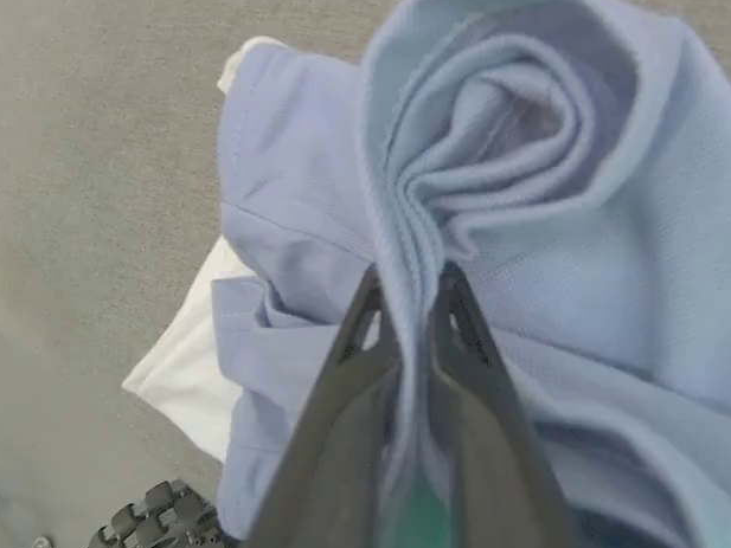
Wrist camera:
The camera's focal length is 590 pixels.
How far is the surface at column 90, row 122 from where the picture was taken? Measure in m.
About 0.316 m.
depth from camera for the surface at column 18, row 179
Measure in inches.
About 14.0 in.
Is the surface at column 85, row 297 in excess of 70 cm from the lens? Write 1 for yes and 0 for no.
0
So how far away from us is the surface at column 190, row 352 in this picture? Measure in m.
About 0.231 m.
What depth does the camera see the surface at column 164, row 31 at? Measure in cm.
About 28.8 cm.
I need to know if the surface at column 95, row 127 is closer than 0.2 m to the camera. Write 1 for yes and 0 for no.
0
